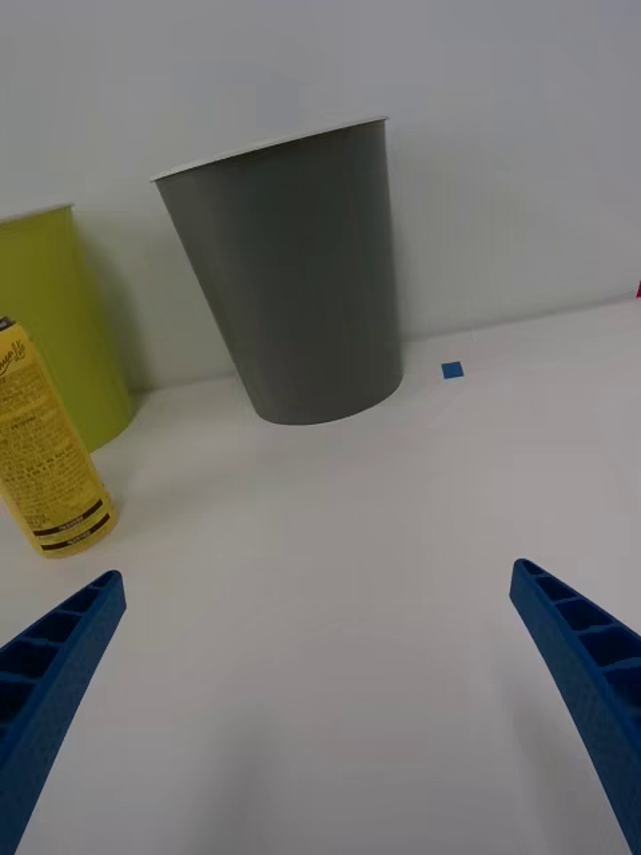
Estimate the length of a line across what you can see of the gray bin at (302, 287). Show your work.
Actual span ~ 17.1 cm
Edge pixels: (211, 310), (393, 244)
Span in the image = sqrt((393 - 211)**2 + (310 - 244)**2) = 194 px
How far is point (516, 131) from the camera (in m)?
0.51
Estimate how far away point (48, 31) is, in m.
0.49
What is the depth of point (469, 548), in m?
0.30
